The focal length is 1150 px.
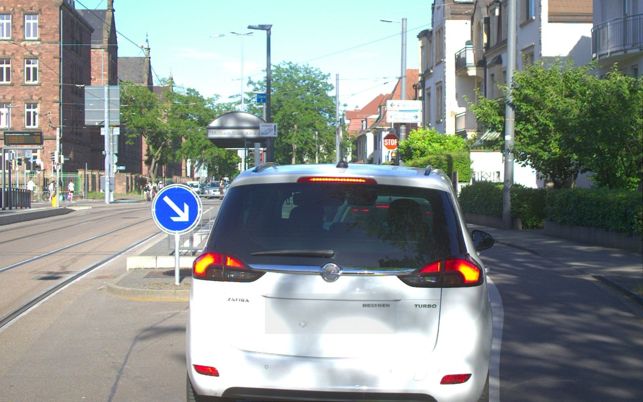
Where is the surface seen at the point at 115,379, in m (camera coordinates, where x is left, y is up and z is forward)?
(1.56, -1.38, 8.75)

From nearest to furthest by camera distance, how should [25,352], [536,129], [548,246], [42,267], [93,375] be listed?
[93,375] → [25,352] → [42,267] → [548,246] → [536,129]

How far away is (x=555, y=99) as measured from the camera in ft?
113

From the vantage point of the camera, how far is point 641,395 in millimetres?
8671

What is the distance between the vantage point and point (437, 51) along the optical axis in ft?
246

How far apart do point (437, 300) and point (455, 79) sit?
6215 cm

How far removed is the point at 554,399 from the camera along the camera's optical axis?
27.8ft

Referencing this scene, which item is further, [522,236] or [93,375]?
[522,236]

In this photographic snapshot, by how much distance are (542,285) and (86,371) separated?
9.73 meters

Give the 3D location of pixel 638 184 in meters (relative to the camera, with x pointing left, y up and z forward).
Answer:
(-8.07, 0.32, 29.05)

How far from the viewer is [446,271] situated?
625cm

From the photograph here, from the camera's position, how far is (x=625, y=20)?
38.6 m

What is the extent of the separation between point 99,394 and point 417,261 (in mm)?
3076

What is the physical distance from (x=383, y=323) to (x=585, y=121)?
24807mm

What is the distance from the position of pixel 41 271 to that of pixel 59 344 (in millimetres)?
8901

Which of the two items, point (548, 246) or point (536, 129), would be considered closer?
point (548, 246)

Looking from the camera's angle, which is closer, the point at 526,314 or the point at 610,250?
the point at 526,314

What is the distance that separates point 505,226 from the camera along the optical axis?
3667 cm

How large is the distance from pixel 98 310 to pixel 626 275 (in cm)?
905

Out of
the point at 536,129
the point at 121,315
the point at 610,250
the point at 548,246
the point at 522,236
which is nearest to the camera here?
the point at 121,315

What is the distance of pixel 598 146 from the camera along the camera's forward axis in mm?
29214

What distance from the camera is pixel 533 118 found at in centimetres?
3474

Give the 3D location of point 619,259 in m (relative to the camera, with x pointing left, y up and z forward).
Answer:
(-5.96, -1.23, 22.84)
